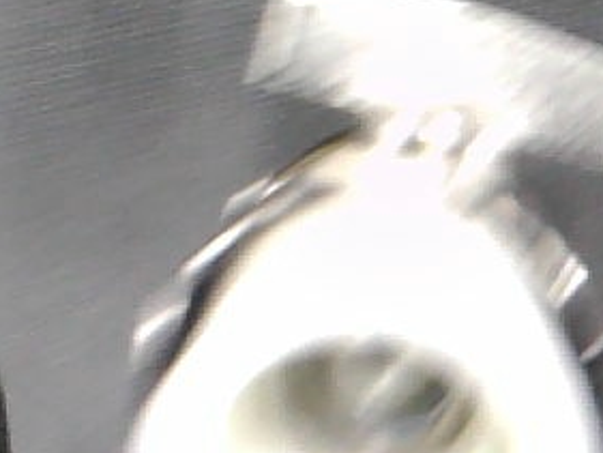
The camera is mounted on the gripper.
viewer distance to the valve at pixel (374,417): 18.6 cm
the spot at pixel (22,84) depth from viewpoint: 20.8 cm
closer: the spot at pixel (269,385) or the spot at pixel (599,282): The spot at pixel (269,385)
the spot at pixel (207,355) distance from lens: 14.2 cm
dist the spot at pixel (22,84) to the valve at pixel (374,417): 9.2 cm
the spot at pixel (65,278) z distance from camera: 21.4 cm
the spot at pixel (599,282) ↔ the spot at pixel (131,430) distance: 9.8 cm
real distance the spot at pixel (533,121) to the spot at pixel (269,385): 7.2 cm
